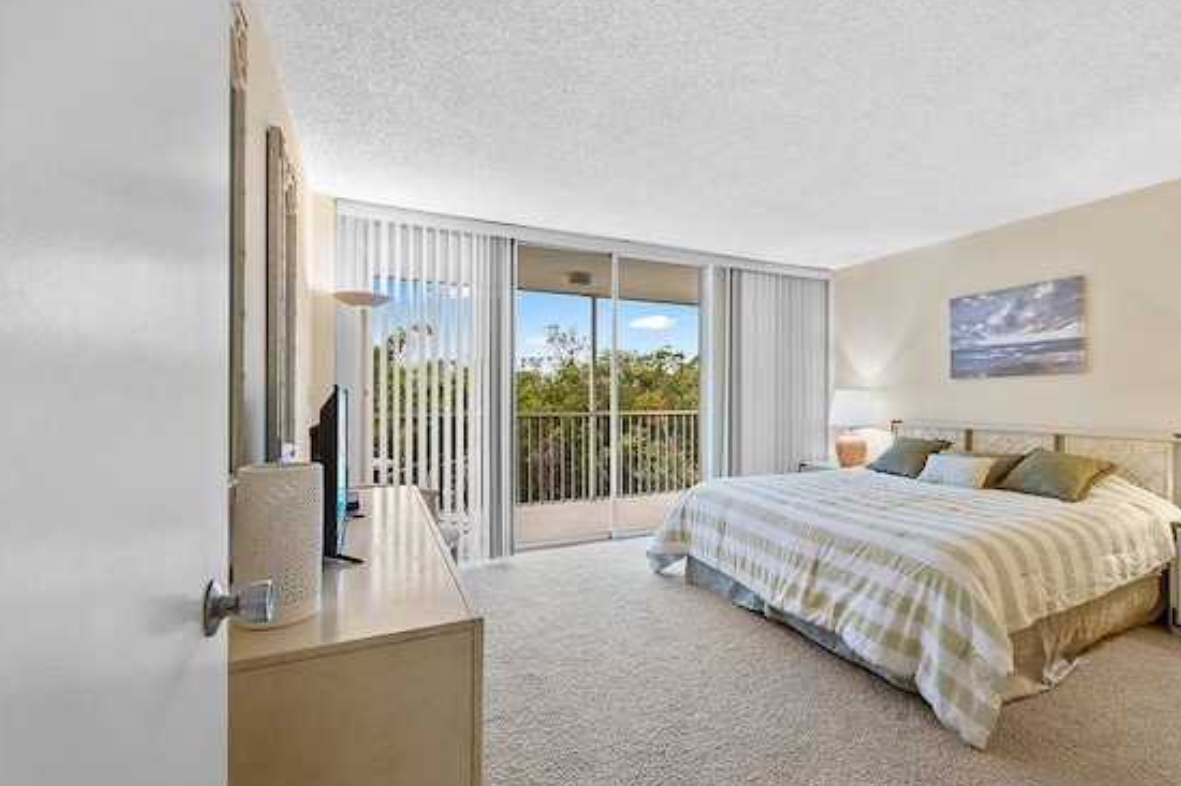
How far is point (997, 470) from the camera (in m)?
3.818
